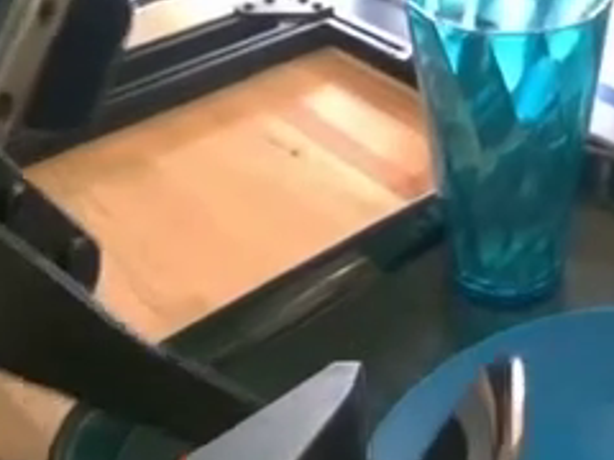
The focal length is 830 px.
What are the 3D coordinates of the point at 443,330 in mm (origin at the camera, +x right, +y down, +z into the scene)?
(70, 51, 417)

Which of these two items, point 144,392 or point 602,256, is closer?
point 144,392

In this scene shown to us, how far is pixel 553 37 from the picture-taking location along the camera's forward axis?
1.126 ft

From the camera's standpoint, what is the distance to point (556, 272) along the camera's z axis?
16.63 inches

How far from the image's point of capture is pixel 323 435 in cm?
8.3

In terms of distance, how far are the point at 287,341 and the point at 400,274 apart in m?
0.074

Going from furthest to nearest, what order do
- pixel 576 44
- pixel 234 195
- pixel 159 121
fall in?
pixel 159 121 > pixel 234 195 > pixel 576 44

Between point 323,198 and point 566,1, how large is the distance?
198 millimetres

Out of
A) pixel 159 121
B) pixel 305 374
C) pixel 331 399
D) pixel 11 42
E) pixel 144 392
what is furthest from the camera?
pixel 159 121

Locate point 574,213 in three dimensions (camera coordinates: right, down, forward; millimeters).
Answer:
(160, -10, 479)

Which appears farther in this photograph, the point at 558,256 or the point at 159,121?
the point at 159,121

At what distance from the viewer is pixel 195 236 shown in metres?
0.511

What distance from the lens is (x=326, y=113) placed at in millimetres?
608

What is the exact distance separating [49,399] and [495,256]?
8.88 inches

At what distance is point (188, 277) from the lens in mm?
484

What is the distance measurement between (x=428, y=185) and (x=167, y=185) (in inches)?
6.59

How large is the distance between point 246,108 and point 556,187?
0.295m

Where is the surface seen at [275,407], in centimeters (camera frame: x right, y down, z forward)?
(-0.3, 1.9, 9.0)

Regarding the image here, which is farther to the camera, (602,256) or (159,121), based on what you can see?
(159,121)

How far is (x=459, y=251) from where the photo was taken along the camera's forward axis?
0.424 metres

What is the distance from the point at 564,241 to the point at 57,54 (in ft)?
0.972

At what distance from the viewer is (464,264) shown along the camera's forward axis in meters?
0.427

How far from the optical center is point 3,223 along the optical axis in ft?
0.479
